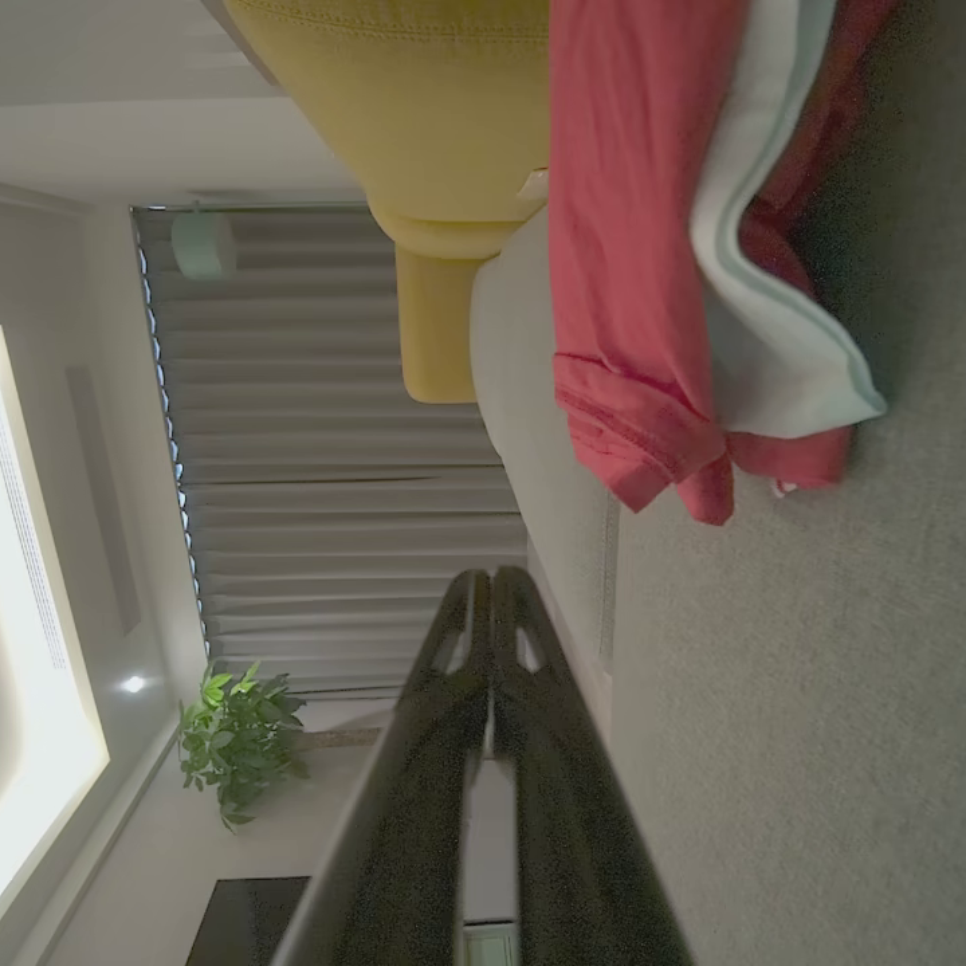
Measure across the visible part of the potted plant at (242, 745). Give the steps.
True span ≈ 77.0 cm
Edge pixels: (240, 677), (246, 823)
Apparent span = √((246 − 240)² + (823 − 677)²) = 146 px
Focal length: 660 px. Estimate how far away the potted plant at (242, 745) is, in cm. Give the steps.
Distance = focal length × true span / apparent span = 660 × 77.0 / 146 = 348.1 cm
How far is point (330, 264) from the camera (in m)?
3.594
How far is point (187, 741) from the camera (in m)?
3.566
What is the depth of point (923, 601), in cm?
15.8
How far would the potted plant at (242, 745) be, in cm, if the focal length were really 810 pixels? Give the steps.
Distance = focal length × true span / apparent span = 810 × 77.0 / 146 = 427.2 cm
